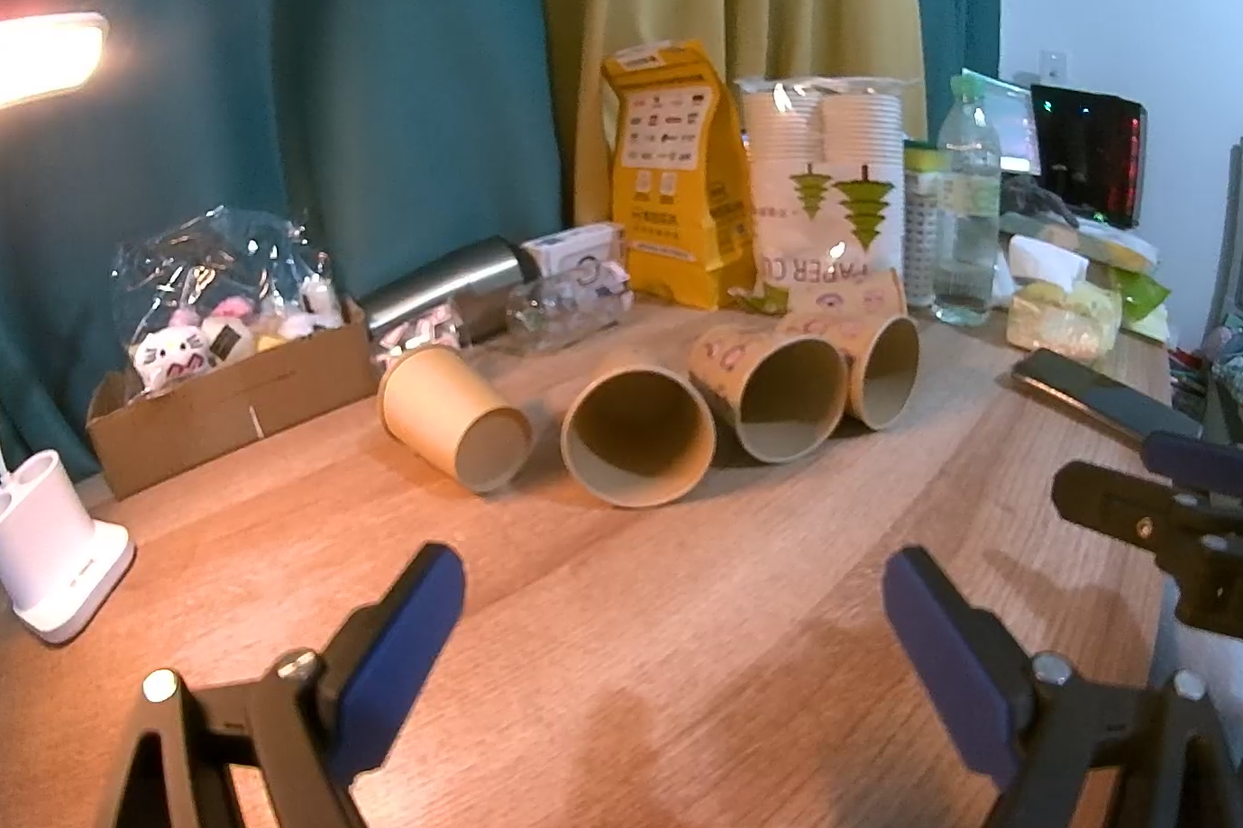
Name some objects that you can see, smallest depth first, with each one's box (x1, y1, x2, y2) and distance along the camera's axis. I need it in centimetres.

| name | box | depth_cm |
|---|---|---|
| brown paper cup | [379, 346, 532, 494] | 28.0 |
| black smartphone | [1011, 349, 1202, 444] | 30.5 |
| brown paper cup | [561, 350, 716, 508] | 31.9 |
| brown paper cup | [689, 324, 847, 463] | 34.4 |
| brown paper cup | [775, 313, 919, 430] | 35.3 |
| tissue pack | [1006, 280, 1122, 363] | 37.0 |
| brown paper cup | [787, 270, 907, 319] | 38.1 |
| paper cup package | [738, 77, 907, 307] | 43.2 |
| clear plastic bottle | [933, 75, 1001, 325] | 43.7 |
| clear plastic bottle | [506, 261, 634, 352] | 44.9 |
| paper cup package | [603, 41, 755, 309] | 50.1 |
| cardboard box | [522, 223, 624, 278] | 55.6 |
| black computer monitor | [1031, 85, 1147, 228] | 138.8 |

